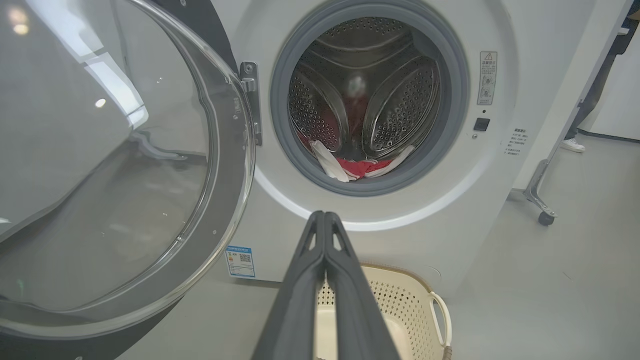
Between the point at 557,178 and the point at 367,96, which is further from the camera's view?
the point at 557,178

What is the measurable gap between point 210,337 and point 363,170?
0.459 m

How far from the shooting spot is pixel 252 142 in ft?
0.908

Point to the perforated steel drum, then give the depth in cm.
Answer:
(400, 100), 69.5 cm

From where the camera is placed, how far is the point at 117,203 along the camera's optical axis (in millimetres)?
237

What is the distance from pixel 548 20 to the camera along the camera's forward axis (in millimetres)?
303

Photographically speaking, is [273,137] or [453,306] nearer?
[273,137]

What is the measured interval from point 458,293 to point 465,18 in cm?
63.1

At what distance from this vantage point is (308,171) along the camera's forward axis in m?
0.459

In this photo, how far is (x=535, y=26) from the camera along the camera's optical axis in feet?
1.012

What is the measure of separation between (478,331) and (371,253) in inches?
12.53

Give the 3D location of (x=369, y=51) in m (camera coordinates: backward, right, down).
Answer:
(-0.609, 0.125, -0.311)

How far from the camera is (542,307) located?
0.611m

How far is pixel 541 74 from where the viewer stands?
13.25 inches

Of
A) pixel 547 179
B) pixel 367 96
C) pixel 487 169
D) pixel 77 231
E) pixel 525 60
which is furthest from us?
pixel 547 179

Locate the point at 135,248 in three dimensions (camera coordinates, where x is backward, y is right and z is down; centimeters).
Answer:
(-25.6, -19.6, 7.8)

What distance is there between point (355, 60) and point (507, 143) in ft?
1.312

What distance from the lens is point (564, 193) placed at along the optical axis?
1.187 m
